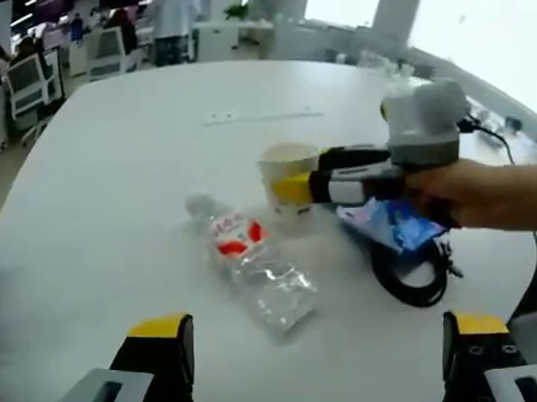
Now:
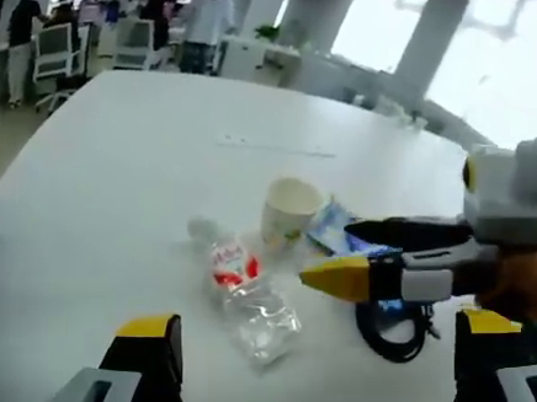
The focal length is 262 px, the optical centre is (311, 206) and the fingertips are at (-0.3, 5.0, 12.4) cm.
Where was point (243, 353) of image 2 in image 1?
[261, 323]
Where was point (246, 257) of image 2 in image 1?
[247, 223]
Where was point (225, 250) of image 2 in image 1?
[224, 220]
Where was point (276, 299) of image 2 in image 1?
[284, 260]
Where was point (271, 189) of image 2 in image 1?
[265, 157]
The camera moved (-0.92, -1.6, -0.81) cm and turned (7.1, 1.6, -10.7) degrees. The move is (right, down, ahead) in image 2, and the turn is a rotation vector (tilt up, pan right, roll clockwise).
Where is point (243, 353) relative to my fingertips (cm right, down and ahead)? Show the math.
Same point in image 1: (261, 323)
Lens distortion: too large to triangulate
Depth ≈ 21.6 cm
Right of the camera ≈ -6.5 cm
Down from the camera ≈ 14.0 cm
From the fingertips = (right, down, depth) - fingertips = (-6.5, 14.0, 21.6) - (-0.3, 5.0, 12.4) = (-6.2, 9.0, 9.2) cm
Between the fingers? no
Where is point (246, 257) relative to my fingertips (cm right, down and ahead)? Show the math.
Same point in image 1: (247, 223)
Lens distortion: too large to triangulate
Depth ≈ 24.2 cm
Right of the camera ≈ -6.2 cm
Down from the camera ≈ 4.9 cm
From the fingertips = (right, down, depth) - fingertips = (-6.2, 4.9, 24.2) - (-0.3, 5.0, 12.4) = (-5.9, -0.1, 11.8) cm
Between the fingers? no
